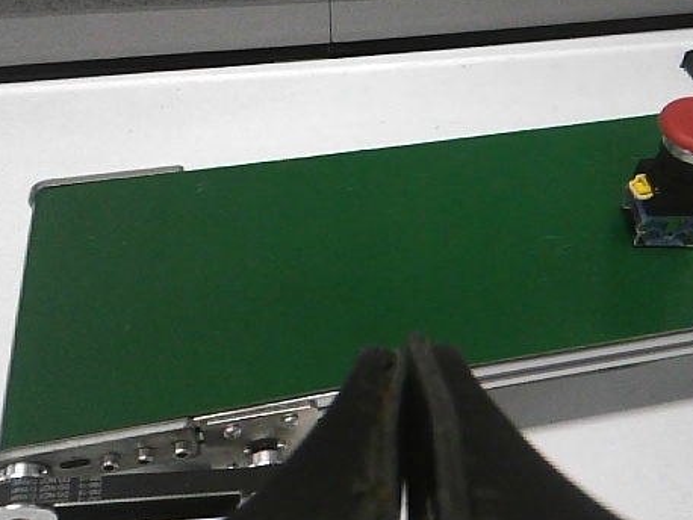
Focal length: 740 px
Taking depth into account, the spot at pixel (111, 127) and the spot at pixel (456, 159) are 260 mm apart.
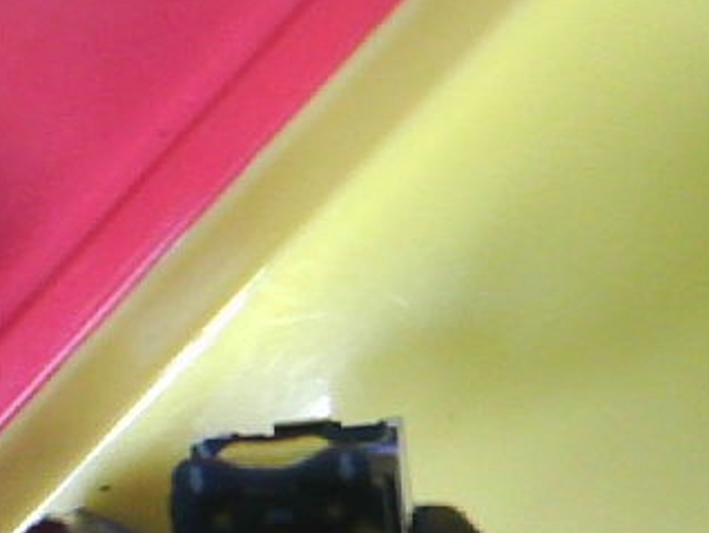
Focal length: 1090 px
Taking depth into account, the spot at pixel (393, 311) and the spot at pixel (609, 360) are 47 mm apart.
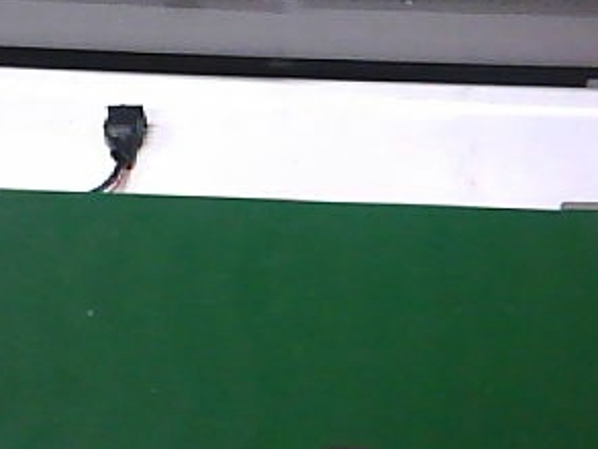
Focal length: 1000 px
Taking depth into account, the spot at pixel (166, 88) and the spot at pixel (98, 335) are 251 mm apart.
